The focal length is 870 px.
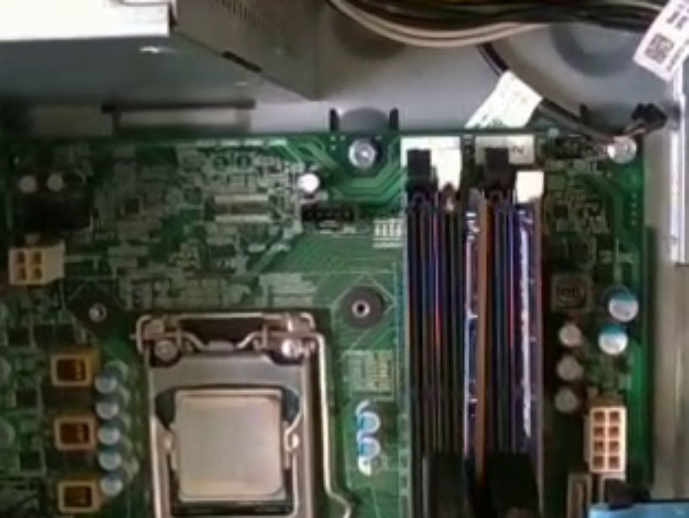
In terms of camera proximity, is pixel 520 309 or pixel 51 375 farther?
pixel 51 375

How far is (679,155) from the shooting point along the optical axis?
0.793 ft

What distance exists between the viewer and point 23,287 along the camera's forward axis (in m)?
0.255

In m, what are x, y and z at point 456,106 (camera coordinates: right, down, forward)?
(0.032, -0.044, 0.247)

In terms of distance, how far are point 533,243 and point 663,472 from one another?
0.301 ft

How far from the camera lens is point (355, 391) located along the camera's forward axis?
0.824 ft

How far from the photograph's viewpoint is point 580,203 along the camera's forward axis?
24.0 centimetres

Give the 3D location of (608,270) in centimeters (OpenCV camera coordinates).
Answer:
(7.5, 0.3, 24.1)

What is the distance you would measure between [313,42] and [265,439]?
112mm

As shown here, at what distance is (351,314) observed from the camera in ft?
0.815

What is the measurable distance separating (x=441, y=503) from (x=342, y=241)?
11.7 centimetres

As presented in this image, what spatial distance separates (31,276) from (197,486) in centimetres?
7.5

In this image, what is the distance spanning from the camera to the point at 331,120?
0.249m

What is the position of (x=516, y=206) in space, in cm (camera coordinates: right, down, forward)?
(4.5, -1.4, 22.3)

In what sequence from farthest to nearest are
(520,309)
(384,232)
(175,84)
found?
(384,232) → (520,309) → (175,84)

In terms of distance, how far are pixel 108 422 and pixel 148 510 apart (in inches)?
1.12

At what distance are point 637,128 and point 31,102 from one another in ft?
0.534

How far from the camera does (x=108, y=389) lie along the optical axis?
24.9 centimetres

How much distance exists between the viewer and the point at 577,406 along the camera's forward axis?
23.9cm

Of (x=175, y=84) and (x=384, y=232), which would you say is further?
(x=384, y=232)

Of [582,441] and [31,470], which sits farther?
[31,470]

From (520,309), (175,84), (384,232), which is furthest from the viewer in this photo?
(384,232)

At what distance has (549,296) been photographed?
0.779 ft
